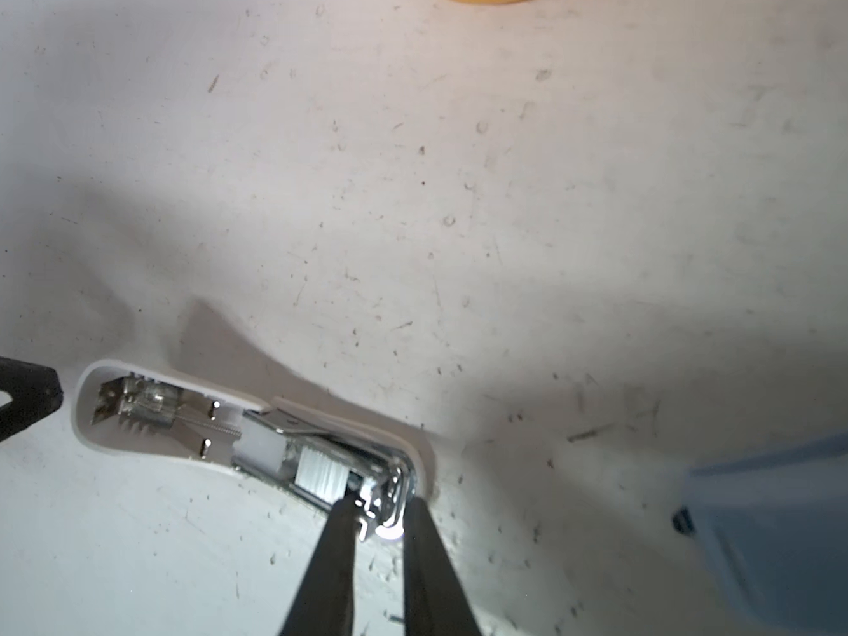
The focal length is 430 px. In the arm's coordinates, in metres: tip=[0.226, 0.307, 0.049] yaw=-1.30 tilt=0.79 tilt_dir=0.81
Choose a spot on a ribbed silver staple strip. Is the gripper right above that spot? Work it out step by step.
Ribbed silver staple strip: pixel (321, 469)
Going straight down, the gripper lands at: (426, 480)
Gap right in the image ~ -0.026 m
Gap up in the image ~ 0.002 m
Image right, in the arm's axes = (cos(yaw), sin(yaw)) = (cos(-1.30), sin(-1.30)) = (0.267, -0.964)
Image up, in the arm's axes = (-sin(yaw), cos(yaw)) = (0.964, 0.267)
Move = gap right * image right + gap up * image up = -0.026 * (0.267, -0.964) + 0.002 * (0.964, 0.267) = (-0.005, 0.026) m
New position = tip + move = (0.226, 0.307) + (-0.005, 0.026) = (0.221, 0.333) m
Length of the move = sqrt((-0.005)**2 + 0.026**2) = 0.026 m
Lined up (within 0.02 m)? 0.026 >= 0.02, so no
